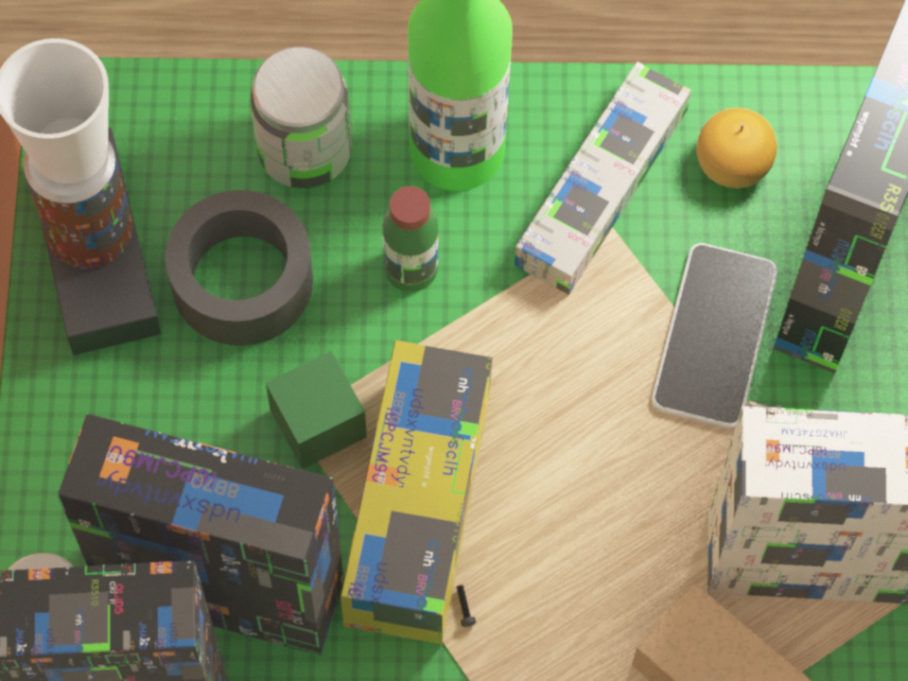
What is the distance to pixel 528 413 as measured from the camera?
73.45 inches

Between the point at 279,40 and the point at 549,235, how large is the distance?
3.487 feet

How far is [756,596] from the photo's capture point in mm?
1811

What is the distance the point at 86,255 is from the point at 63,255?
0.021 metres

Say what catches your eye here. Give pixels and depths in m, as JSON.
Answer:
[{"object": "box", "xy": [602, 178], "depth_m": 1.905}]

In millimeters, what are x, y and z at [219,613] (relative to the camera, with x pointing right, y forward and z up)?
(-168, 1759, -196)

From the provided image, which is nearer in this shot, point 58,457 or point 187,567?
point 187,567

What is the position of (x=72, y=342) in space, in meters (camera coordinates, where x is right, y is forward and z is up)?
(-0.290, 1.861, -0.002)

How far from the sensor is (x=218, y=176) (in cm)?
194.4

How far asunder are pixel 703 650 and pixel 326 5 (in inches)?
52.95

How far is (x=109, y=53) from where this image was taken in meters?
2.866

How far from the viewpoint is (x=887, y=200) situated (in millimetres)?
1633

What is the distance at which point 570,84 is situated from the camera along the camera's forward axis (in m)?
1.979

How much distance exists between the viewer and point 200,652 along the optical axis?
5.017 ft

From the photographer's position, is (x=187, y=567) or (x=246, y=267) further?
(x=246, y=267)

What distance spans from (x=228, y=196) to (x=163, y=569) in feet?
1.471

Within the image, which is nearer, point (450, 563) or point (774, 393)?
point (450, 563)

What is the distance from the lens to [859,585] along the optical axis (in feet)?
5.823
